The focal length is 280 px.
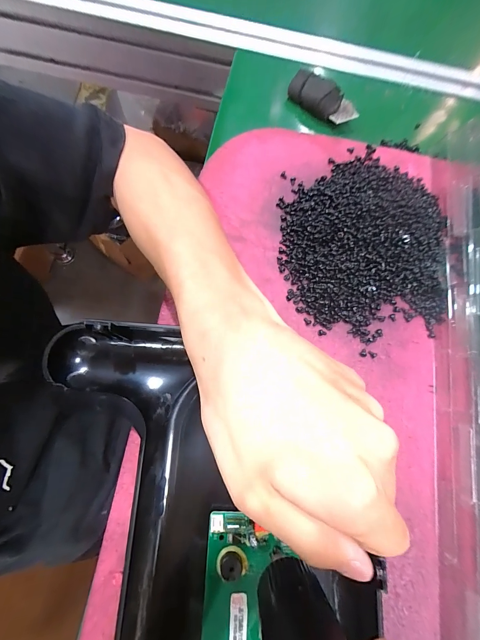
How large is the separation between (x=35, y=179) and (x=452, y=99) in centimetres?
38.8

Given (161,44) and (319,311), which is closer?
(319,311)

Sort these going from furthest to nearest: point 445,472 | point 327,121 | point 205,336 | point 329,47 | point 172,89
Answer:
point 172,89
point 329,47
point 327,121
point 445,472
point 205,336

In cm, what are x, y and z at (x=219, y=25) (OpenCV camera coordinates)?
(-2.2, -31.6, 30.4)

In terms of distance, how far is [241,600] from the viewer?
6.92 inches

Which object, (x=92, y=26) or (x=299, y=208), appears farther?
(x=92, y=26)

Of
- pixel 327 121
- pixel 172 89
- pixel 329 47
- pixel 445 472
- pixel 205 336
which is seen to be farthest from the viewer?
pixel 172 89

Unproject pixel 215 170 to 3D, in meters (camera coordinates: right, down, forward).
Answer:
(-0.022, -0.136, 0.257)

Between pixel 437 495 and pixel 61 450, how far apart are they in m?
0.365

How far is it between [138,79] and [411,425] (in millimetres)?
491

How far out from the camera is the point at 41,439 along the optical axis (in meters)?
0.310

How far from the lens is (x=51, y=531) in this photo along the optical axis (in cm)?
32.7

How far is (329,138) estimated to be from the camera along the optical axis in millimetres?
266

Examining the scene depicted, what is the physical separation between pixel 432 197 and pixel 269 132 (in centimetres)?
16.0

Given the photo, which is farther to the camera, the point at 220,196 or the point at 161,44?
the point at 161,44

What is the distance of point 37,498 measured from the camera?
312 millimetres

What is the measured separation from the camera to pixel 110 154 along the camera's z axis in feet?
0.714

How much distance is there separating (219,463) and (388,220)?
218mm

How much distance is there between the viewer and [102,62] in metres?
0.353

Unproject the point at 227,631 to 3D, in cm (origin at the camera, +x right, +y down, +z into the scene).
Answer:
(-0.8, 19.0, 17.2)

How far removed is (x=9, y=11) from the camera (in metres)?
0.323

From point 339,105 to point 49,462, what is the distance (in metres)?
0.475

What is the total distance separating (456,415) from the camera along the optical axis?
0.699 feet
